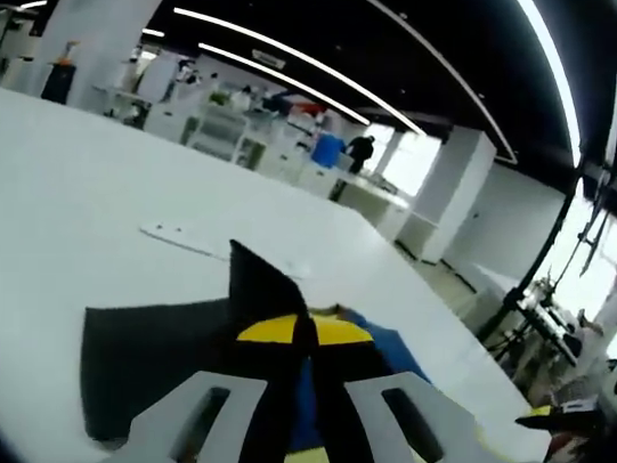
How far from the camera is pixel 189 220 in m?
0.393

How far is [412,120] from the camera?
4.939 meters

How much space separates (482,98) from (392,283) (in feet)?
11.538

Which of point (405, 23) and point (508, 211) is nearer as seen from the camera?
point (405, 23)

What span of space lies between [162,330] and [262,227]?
1.121 feet

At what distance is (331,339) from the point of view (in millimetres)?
88

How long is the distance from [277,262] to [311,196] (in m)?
0.588

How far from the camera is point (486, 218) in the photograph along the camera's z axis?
3.790m

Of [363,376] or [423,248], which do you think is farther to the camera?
[423,248]

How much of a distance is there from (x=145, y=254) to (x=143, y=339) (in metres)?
0.133

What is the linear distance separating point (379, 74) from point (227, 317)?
16.253 ft

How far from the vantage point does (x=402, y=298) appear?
514 millimetres

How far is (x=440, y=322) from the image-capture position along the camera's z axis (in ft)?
1.570

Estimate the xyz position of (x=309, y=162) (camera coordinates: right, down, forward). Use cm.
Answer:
(1.3, -68.9, 235.8)

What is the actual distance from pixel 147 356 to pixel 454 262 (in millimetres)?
5093

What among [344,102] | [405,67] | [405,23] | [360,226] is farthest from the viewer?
[344,102]

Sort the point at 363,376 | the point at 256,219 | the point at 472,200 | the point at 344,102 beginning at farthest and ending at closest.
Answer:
the point at 344,102
the point at 472,200
the point at 256,219
the point at 363,376

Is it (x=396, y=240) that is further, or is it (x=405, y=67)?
(x=396, y=240)

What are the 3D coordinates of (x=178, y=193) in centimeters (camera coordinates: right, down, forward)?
(-27.5, -7.7, 45.6)

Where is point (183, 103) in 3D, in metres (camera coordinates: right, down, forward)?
(-1.157, -1.162, 1.782)

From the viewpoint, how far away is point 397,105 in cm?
481.9

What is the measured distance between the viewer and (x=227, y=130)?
1.908 m

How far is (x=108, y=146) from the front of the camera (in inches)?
18.05
